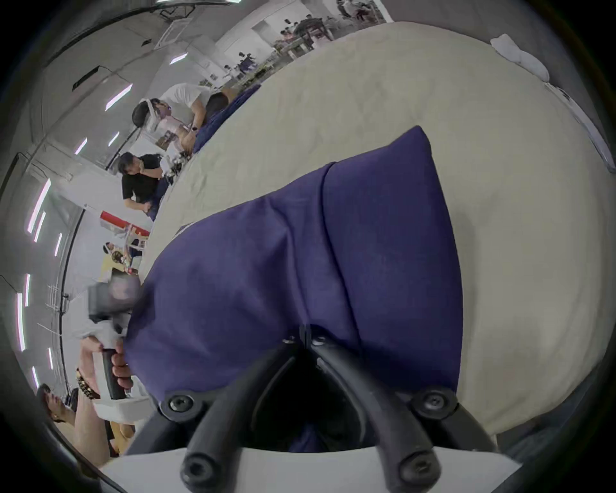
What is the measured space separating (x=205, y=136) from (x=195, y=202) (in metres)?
0.545

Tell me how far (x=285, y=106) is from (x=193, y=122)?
112.4 centimetres

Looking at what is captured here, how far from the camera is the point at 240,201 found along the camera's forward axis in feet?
0.753

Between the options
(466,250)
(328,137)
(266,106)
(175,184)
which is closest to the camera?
(466,250)

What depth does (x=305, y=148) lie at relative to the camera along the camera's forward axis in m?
0.188

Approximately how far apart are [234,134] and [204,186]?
0.166 meters

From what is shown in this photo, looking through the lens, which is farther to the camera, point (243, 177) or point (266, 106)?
point (266, 106)

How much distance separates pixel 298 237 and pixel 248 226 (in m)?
0.047

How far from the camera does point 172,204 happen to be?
1.984 ft

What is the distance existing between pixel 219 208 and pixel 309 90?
0.893ft

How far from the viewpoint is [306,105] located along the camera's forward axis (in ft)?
0.769

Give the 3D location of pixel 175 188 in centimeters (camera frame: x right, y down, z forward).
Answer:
(-65.8, -29.1, 72.5)

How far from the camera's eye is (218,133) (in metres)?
0.588

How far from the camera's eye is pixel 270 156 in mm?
228

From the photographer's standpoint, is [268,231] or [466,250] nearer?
[466,250]

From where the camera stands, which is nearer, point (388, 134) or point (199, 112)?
point (388, 134)

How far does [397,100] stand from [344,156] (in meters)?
0.096

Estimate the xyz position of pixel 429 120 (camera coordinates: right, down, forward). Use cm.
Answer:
(10.5, -10.9, 10.9)

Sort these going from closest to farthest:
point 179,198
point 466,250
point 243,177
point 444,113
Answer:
1. point 466,250
2. point 444,113
3. point 243,177
4. point 179,198

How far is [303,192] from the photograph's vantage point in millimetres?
125

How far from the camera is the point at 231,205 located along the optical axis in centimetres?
24.3

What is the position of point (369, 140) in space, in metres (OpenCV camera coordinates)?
(0.055, -0.096, 0.140)

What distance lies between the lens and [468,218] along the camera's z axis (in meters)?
0.079
